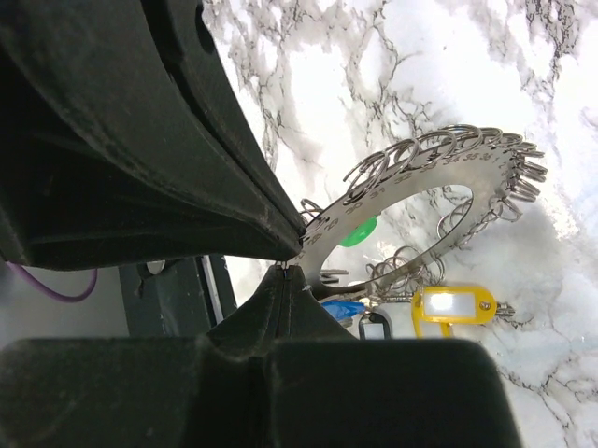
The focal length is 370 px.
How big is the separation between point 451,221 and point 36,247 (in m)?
0.221

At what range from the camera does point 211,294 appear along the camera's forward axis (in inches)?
14.12

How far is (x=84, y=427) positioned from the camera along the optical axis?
29 mm

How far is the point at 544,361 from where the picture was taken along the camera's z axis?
0.674 feet

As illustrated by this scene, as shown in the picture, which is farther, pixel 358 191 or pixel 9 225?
pixel 358 191

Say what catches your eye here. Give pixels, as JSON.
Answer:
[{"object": "keyring", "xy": [402, 182]}]

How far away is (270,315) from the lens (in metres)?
0.094

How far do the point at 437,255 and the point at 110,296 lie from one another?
381 millimetres

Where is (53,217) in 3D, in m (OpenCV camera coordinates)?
(-0.056, -0.002, 0.083)

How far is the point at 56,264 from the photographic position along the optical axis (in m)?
0.098

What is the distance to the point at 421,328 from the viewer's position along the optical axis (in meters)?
0.243

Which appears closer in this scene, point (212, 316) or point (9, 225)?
point (9, 225)

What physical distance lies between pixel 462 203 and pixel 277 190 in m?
0.168

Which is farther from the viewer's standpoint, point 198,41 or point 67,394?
point 198,41

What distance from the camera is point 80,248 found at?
10.1cm

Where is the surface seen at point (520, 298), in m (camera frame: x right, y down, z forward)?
(0.129, 0.043, 0.214)

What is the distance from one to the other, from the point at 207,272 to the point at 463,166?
278mm

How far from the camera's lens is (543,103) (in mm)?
217
